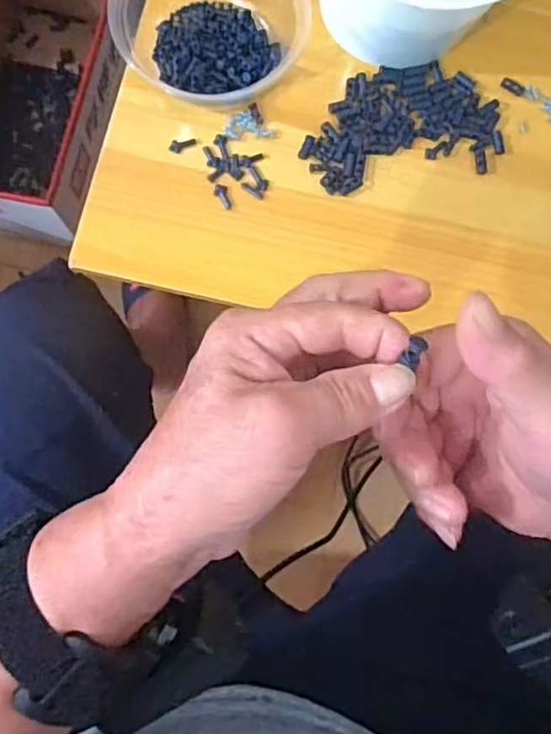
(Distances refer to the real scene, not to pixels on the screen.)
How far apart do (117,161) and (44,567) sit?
0.315 meters

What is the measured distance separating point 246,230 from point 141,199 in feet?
0.264

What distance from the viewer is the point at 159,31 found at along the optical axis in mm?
463

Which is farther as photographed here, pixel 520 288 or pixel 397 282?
pixel 520 288

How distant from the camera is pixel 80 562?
24.2 centimetres

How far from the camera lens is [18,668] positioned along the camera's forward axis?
9.69 inches

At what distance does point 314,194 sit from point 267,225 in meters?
0.043

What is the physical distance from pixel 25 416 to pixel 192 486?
0.258 m

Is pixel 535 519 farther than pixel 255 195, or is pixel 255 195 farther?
pixel 255 195

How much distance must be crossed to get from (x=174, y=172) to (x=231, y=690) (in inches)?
13.34

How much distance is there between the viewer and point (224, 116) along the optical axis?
0.469 metres

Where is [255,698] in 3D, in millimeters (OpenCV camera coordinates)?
(-11, 184, 387)

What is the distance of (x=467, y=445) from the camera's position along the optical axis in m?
0.298

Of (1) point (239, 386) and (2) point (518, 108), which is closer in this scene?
(1) point (239, 386)

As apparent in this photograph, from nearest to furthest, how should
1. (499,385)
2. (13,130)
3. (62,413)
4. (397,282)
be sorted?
(499,385)
(397,282)
(62,413)
(13,130)

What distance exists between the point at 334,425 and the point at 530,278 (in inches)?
11.94

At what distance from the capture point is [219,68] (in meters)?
0.459

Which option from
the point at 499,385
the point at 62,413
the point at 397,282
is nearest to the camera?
the point at 499,385

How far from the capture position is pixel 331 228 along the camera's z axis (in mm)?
473

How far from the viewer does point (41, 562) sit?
0.248 metres

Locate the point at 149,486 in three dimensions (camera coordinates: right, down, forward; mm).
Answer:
(-44, 41, 235)

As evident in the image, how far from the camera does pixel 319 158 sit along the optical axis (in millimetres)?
470

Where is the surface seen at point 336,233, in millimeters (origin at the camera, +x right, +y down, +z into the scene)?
(45, -100, 472)
